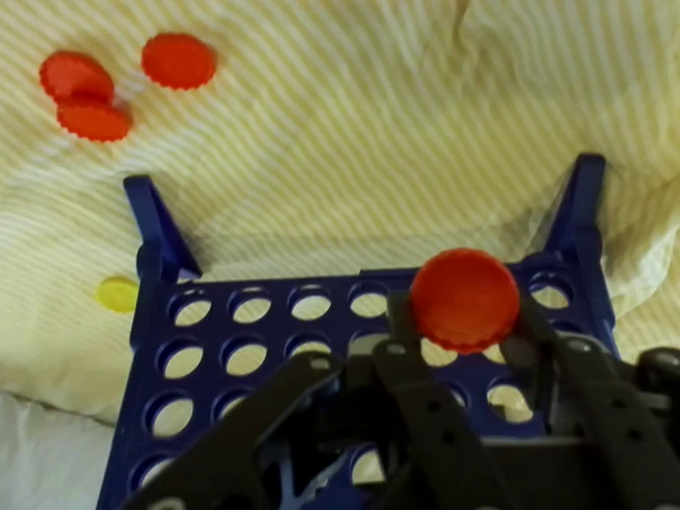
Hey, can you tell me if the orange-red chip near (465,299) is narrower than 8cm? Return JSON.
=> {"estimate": true}
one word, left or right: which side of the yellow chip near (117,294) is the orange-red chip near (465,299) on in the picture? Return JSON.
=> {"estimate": "right"}
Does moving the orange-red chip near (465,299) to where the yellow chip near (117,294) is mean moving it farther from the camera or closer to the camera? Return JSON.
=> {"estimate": "farther"}
